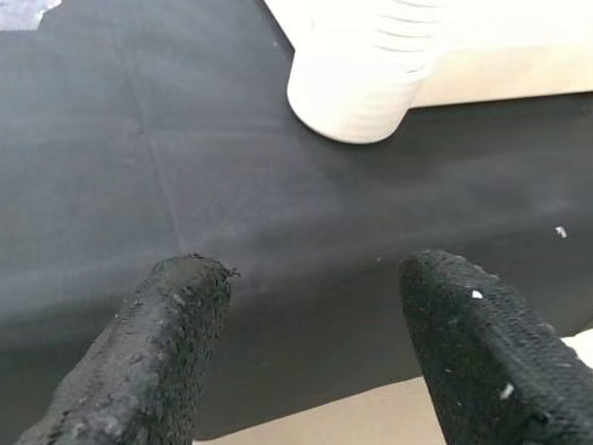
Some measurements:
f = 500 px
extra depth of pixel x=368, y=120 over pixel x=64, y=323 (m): 0.06
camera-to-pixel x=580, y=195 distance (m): 0.25
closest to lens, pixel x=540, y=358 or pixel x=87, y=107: pixel x=540, y=358
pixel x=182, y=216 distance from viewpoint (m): 0.19
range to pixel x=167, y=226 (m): 0.18
